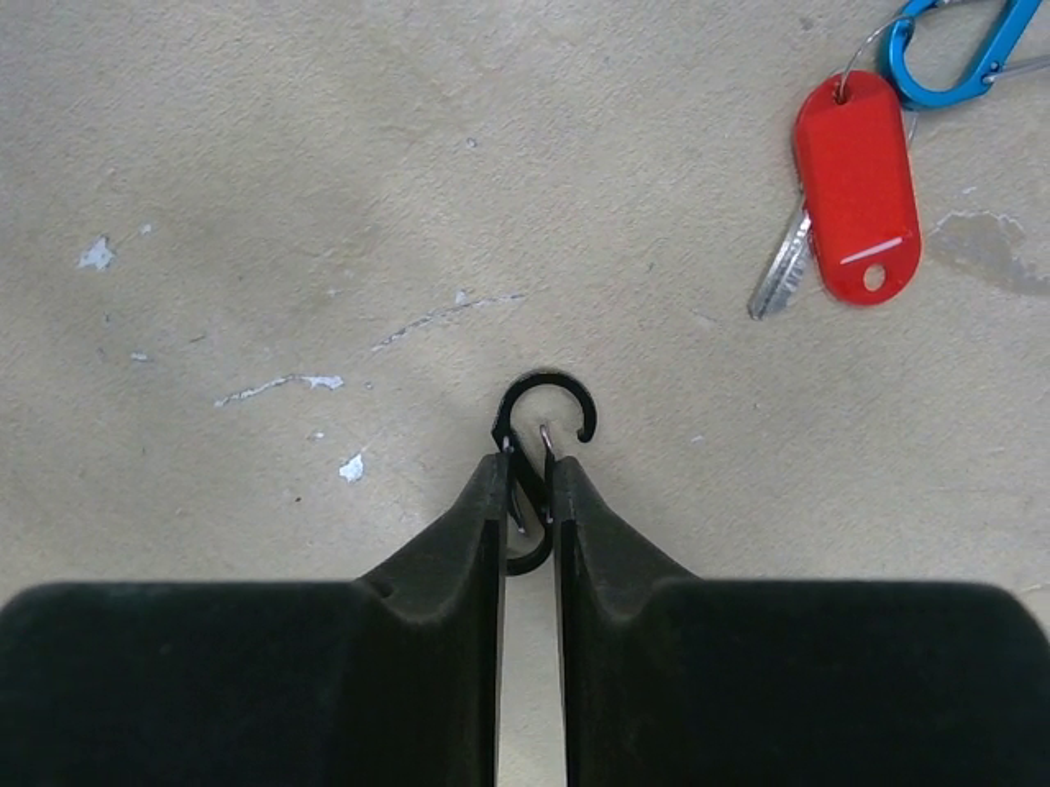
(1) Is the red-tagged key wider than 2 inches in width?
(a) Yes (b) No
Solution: (b) No
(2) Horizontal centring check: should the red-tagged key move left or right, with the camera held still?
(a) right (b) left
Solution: (b) left
